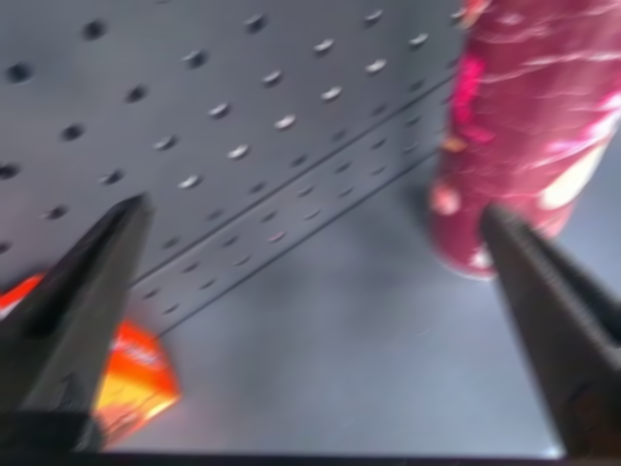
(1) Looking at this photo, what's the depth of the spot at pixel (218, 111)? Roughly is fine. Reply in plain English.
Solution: Relative to the camera, the spot at pixel (218, 111) sits at a depth of 17 cm.
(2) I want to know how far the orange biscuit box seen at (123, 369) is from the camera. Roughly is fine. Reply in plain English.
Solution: The distance between the lens and the orange biscuit box seen at (123, 369) is 18 cm.
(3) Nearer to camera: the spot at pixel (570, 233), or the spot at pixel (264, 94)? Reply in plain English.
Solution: Weighing the spot at pixel (570, 233) against the spot at pixel (264, 94) for camera distance, the nearer is the spot at pixel (264, 94).
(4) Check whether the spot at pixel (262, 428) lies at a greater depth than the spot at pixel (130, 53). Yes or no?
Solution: yes
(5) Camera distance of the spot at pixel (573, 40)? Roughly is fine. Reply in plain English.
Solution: The photo places the spot at pixel (573, 40) at a depth of 13 cm.
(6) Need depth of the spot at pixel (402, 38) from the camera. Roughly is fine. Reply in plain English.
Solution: In camera coordinates, the spot at pixel (402, 38) has a depth of 20 cm.
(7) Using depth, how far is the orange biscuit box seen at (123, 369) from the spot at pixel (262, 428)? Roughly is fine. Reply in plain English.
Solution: The Euclidean distance from the orange biscuit box seen at (123, 369) to the spot at pixel (262, 428) measures 8 cm.
